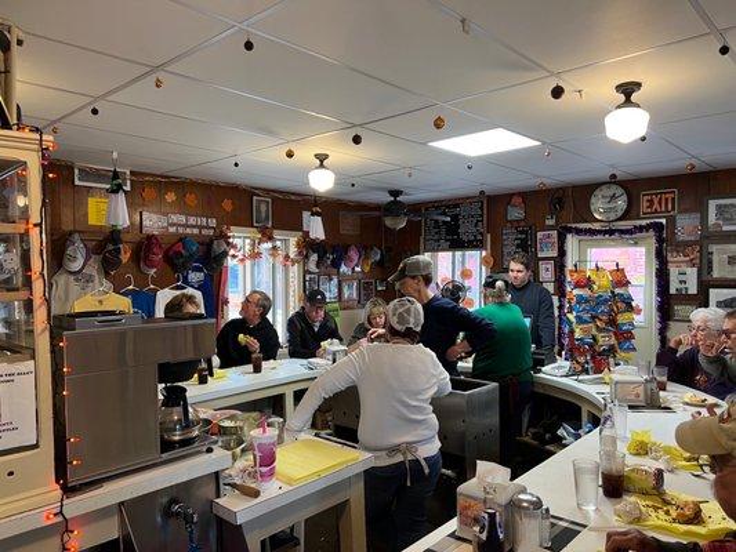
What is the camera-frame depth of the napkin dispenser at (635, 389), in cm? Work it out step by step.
Edge pixels: (609, 390), (659, 394)
Actual span across the line of sight ~ 27.9 cm
Span in the image = sqrt((659 - 609)**2 + (394 - 390)**2) = 50 px
Focal length ~ 520 px
Distance = focal length * actual span / span in the image = 520 * 27.9 / 50 = 290.2 cm
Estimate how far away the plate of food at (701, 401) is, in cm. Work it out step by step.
Edge pixels: (683, 397), (715, 405)
Actual span across the line of sight ~ 18.7 cm
Span in the image = sqrt((715 - 683)**2 + (405 - 397)**2) = 33 px
Distance = focal length * actual span / span in the image = 520 * 18.7 / 33 = 294.7 cm
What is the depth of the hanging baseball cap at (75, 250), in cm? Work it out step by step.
Edge pixels: (78, 232), (70, 273)
Actual span across the line of sight ~ 34.3 cm
Span in the image = sqrt((78 - 70)**2 + (273 - 232)**2) = 42 px
Distance = focal length * actual span / span in the image = 520 * 34.3 / 42 = 424.7 cm
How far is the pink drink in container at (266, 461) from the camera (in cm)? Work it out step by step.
Edge pixels: (264, 427), (267, 487)
Actual span across the line of sight ~ 20.8 cm
Span in the image = sqrt((267 - 264)**2 + (487 - 427)**2) = 60 px
Distance = focal length * actual span / span in the image = 520 * 20.8 / 60 = 180.3 cm
